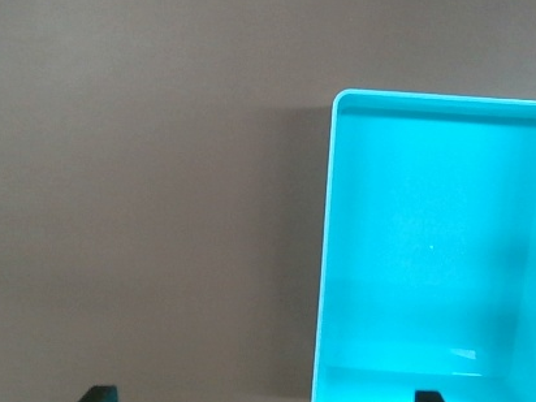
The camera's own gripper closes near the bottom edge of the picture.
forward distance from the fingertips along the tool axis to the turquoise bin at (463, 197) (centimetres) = 38.7
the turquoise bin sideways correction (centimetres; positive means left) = -18.8
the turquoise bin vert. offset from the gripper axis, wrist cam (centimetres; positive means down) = -3.5
